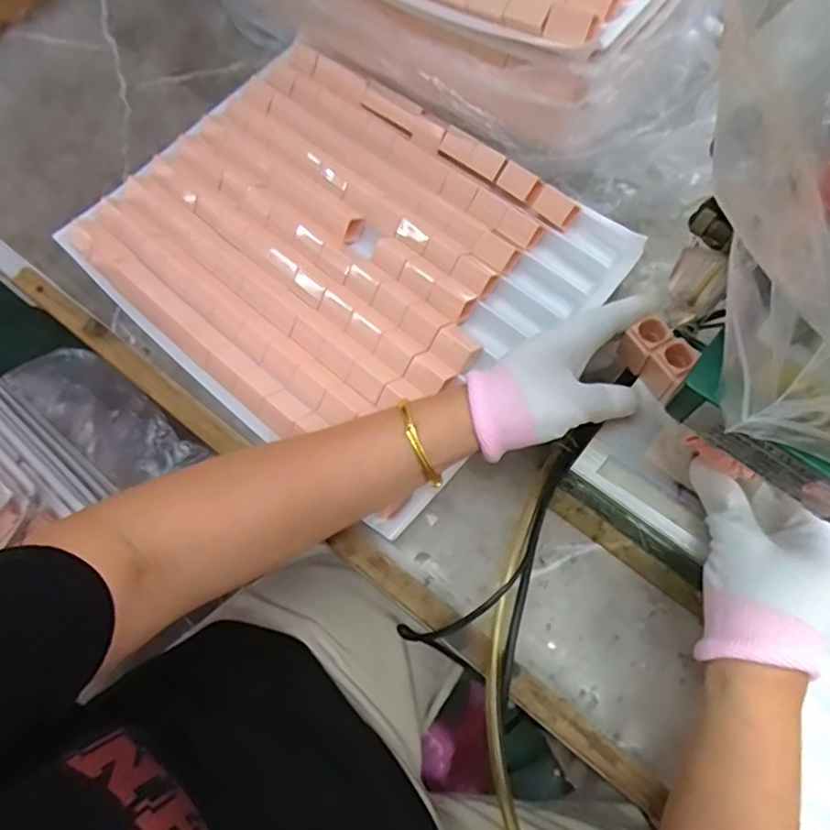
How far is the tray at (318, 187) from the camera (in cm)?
49.2
